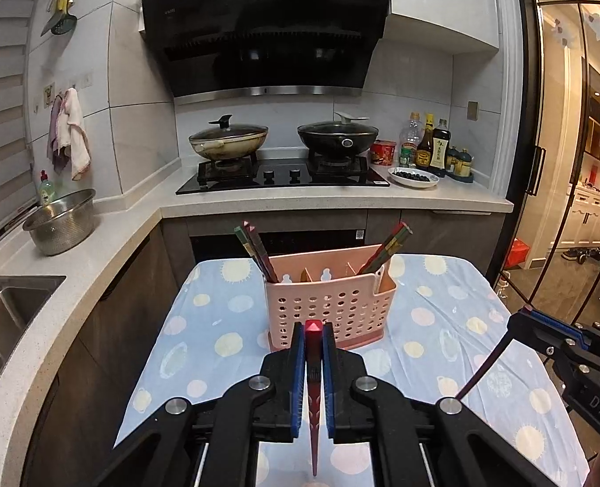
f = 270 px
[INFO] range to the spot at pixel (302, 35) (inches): 32.8
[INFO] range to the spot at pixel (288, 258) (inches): 14.4
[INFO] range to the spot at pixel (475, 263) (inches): 39.3
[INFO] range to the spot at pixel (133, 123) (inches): 31.0
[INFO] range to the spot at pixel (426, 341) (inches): 15.6
